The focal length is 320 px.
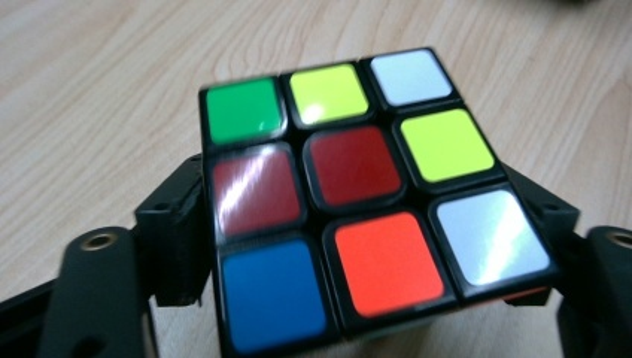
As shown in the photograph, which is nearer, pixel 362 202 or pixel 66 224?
pixel 362 202

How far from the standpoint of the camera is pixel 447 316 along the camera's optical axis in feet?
0.327

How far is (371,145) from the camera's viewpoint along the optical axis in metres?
0.073

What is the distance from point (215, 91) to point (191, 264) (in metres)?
0.042

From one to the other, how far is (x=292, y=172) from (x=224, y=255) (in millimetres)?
22

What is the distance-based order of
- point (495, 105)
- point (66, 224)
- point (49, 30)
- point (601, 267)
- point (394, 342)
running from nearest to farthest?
point (601, 267)
point (394, 342)
point (66, 224)
point (495, 105)
point (49, 30)

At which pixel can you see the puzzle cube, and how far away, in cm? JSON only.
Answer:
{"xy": [358, 202], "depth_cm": 6.8}

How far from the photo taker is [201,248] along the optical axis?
0.079 m

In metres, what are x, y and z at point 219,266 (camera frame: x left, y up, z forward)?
(0.019, -0.017, 0.062)

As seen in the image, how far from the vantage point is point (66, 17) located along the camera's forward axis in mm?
176

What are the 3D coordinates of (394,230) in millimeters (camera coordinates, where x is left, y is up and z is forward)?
(-16, -10, 65)

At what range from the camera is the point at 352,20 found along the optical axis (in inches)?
6.62

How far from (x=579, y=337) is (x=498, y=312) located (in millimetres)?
40

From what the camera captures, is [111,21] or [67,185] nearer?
[67,185]

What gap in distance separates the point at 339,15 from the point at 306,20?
0.018 metres

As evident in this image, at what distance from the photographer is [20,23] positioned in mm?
174

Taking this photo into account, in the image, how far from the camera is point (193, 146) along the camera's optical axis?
133mm

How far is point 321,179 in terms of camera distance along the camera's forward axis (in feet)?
0.229
